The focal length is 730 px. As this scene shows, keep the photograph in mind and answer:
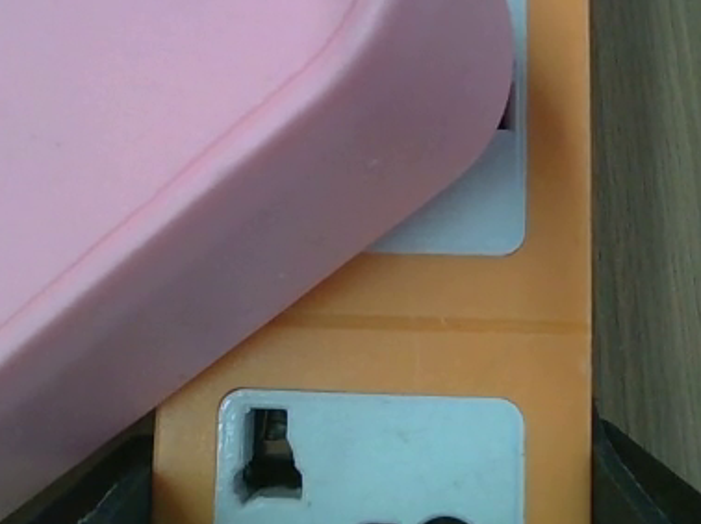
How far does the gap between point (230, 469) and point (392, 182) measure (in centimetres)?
3.7

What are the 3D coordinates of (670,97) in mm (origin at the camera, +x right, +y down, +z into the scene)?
(64, -33, 142)

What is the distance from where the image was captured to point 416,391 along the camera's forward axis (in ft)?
0.266

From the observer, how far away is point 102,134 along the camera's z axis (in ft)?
0.198

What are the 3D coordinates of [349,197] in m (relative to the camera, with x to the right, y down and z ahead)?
(0.000, -0.006, 0.067)

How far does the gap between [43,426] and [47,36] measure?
3.7cm

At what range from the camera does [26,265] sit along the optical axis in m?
0.061

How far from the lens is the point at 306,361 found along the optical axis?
0.082 m

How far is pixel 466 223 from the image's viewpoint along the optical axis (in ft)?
0.269

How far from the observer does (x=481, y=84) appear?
68 millimetres

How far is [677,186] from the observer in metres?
0.139

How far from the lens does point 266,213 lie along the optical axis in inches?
2.46

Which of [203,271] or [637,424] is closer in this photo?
[203,271]

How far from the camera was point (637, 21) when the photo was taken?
0.144 m

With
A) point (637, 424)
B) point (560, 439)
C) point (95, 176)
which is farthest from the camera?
point (637, 424)

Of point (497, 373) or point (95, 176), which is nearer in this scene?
point (95, 176)

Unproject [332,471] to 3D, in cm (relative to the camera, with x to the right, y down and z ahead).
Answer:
(-0.2, 2.3, 8.1)

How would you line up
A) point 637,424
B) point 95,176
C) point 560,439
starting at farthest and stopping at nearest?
1. point 637,424
2. point 560,439
3. point 95,176

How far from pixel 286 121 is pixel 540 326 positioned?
0.041 metres
